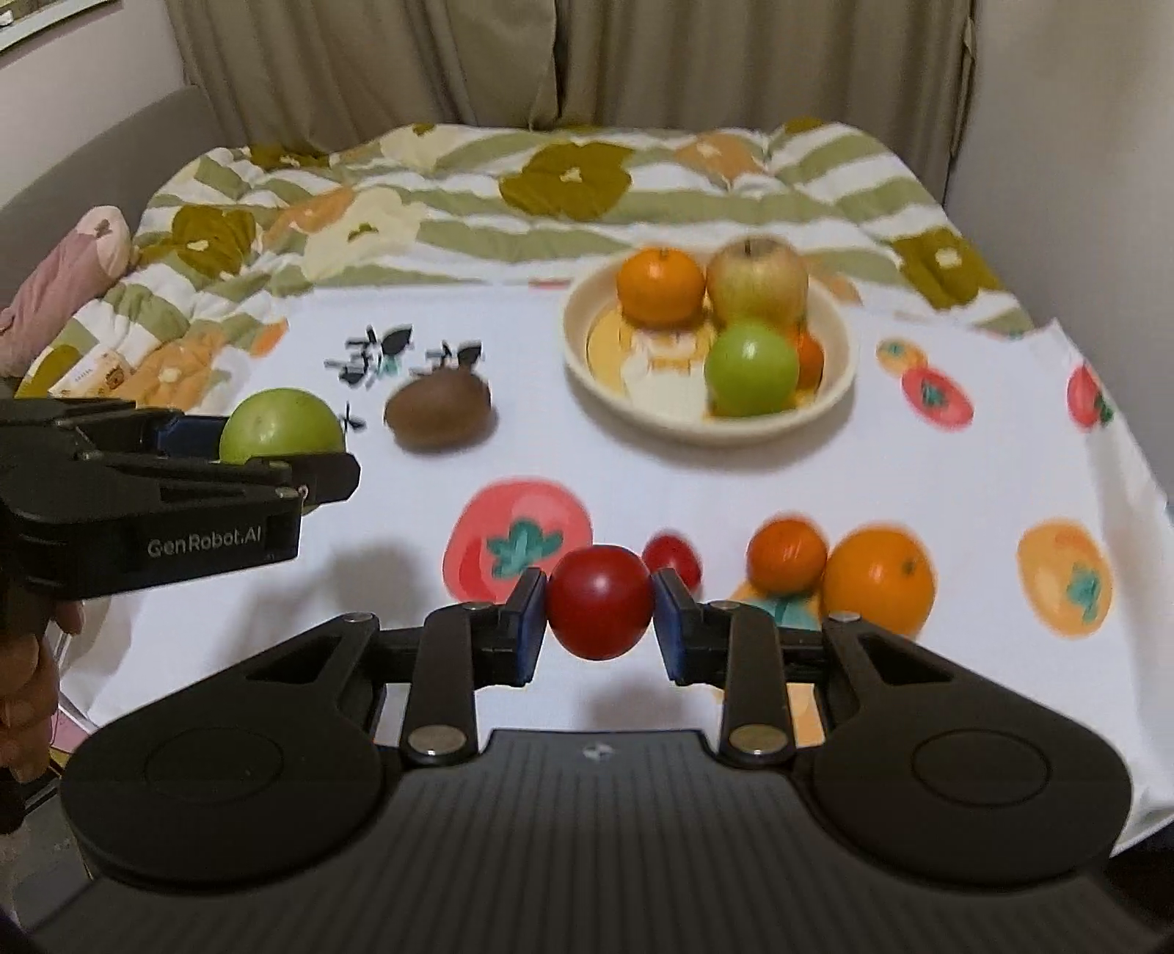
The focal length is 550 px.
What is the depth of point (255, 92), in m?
1.10
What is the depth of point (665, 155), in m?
0.91
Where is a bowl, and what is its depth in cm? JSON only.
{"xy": [650, 379], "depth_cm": 34.7}
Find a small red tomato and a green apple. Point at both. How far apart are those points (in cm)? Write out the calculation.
Small red tomato: pixel (601, 588), depth ≈ 12.8 cm
Green apple: pixel (752, 365), depth ≈ 29.1 cm
Difference in the image plane ≈ 11.7 cm
Depth difference = 29.1 − 12.8 = 16.3 cm
Distance = √(difference in the image plane² + depth difference²) = √(11.7² + 16.3²) = 20.1 cm
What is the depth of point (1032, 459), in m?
0.29
